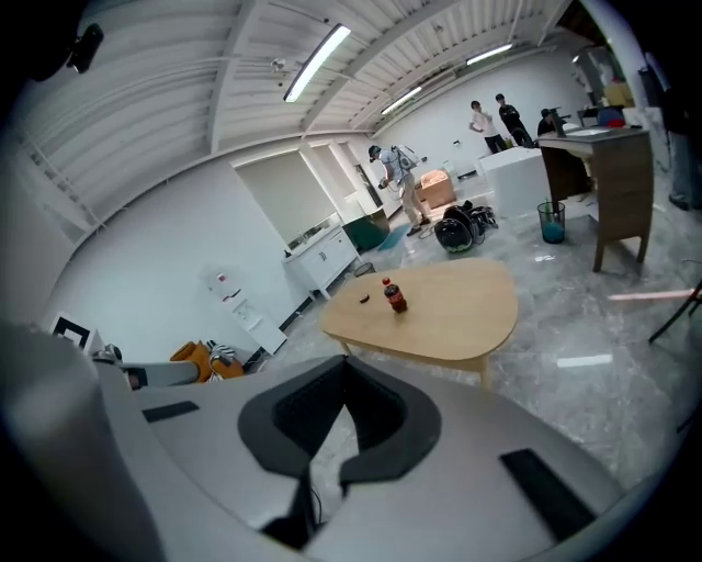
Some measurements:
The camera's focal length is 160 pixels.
1. The oval wooden coffee table at (461, 312) and the spot at (214, 307): which is further from the camera? (Use "missing" if it's out of view.)
the spot at (214, 307)
2. red cap visible?
yep
3. what depth is the spot at (406, 175) at
2.23 meters
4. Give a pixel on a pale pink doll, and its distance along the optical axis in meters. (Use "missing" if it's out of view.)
missing
